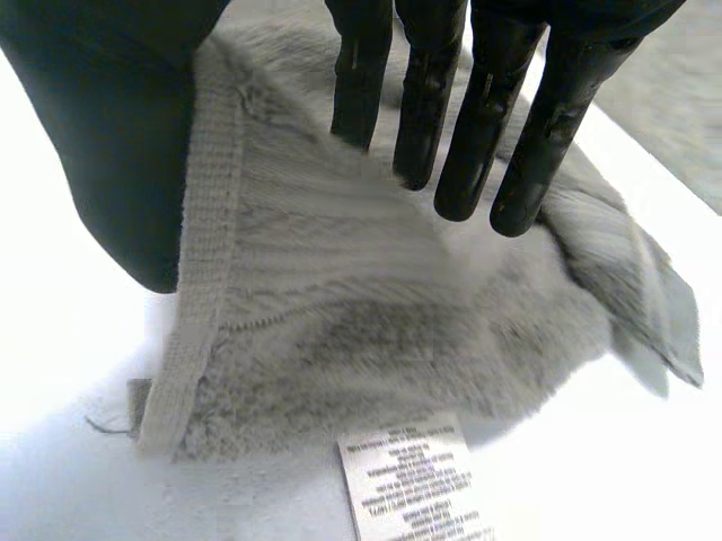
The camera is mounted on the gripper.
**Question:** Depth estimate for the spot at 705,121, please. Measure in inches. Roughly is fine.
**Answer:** 19 inches or so.

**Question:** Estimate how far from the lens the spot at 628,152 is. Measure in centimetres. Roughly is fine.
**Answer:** About 49 centimetres.

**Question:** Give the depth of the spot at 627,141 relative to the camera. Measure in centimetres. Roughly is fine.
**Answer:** Looks like 52 centimetres.

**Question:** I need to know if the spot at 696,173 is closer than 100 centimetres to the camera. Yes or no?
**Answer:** Yes.

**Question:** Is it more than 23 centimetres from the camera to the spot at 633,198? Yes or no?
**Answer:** Yes.

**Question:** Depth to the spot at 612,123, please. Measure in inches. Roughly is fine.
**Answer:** Looks like 21 inches.

